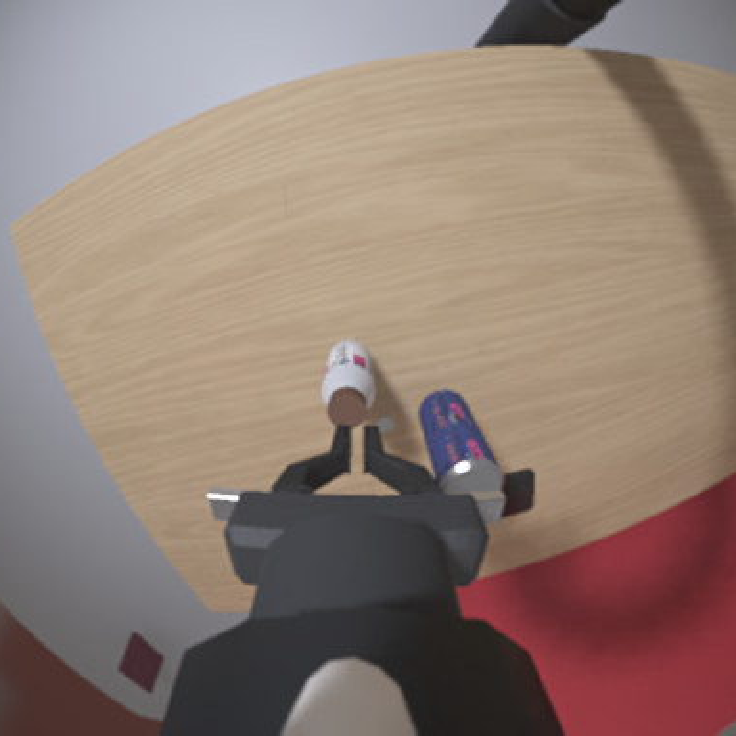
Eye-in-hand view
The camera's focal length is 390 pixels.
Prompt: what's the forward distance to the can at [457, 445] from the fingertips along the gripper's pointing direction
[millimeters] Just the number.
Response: 100

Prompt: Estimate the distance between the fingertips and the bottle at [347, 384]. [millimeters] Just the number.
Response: 117

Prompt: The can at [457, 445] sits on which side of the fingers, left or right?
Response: right

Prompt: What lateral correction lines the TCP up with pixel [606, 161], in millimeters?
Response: 255 right

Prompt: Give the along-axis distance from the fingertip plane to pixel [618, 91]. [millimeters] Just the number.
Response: 194

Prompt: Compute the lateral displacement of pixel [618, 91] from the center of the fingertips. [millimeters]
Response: 274 right

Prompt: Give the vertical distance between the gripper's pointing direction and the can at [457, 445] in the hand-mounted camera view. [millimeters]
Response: 68 down

